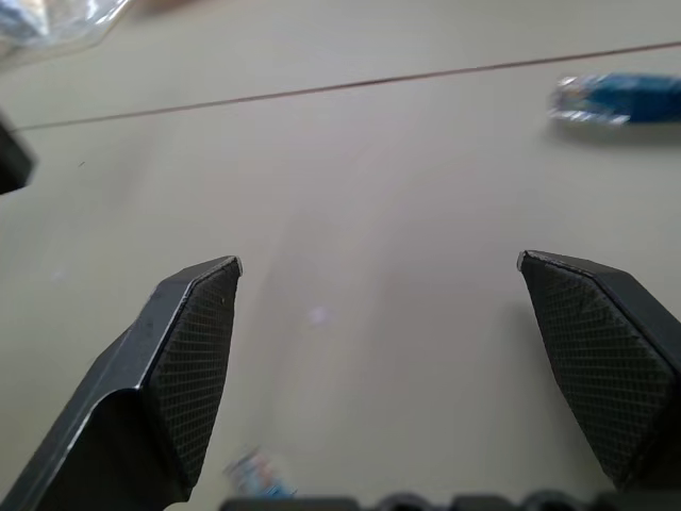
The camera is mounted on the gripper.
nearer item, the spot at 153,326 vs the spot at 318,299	spot at 153,326
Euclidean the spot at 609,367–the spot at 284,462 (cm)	7
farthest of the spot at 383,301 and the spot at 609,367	spot at 383,301
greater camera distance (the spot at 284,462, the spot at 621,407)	spot at 284,462
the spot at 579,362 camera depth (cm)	8
